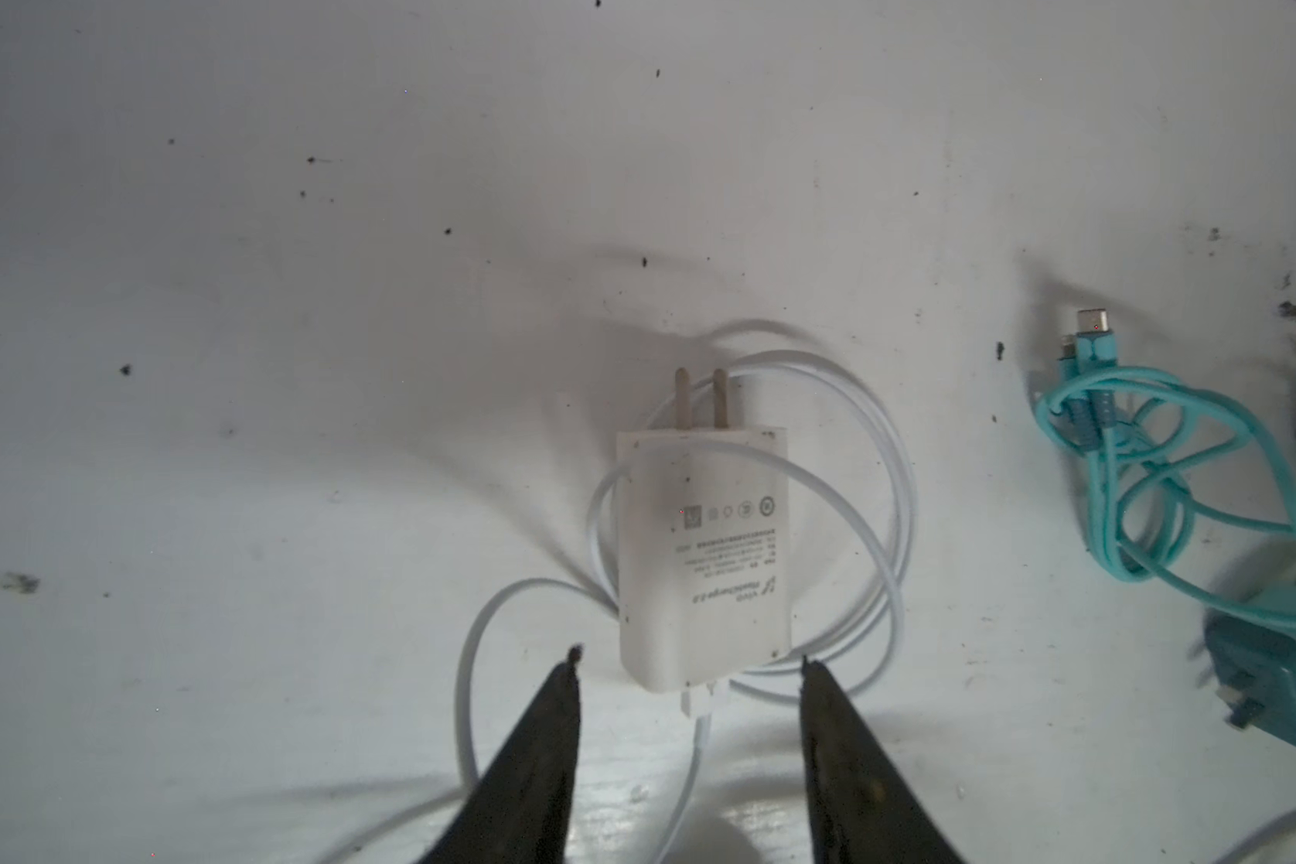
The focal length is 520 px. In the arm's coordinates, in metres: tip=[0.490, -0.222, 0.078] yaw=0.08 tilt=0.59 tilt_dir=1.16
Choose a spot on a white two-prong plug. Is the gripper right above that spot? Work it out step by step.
White two-prong plug: at (704, 554)
Going straight down, the gripper lands at: (639, 619)
Error right in the image ≈ 0.016 m
Error up in the image ≈ 0.014 m
Image right, in the arm's axes = (cos(yaw), sin(yaw)) = (cos(0.08), sin(0.08)) = (0.997, 0.080)
Image up, in the arm's axes = (-sin(yaw), cos(yaw)) = (-0.080, 0.997)
Move = error right · image right + error up · image up = 0.016 · (0.997, 0.080) + 0.014 · (-0.080, 0.997) = (0.015, 0.015) m
Goal = tip + move = (0.490, -0.222) + (0.015, 0.015) = (0.505, -0.207) m
Length of the move = √(0.015² + 0.015²) = 0.021 m
Lined up (within 0.02 m)? 0.021 ≥ 0.02, so no
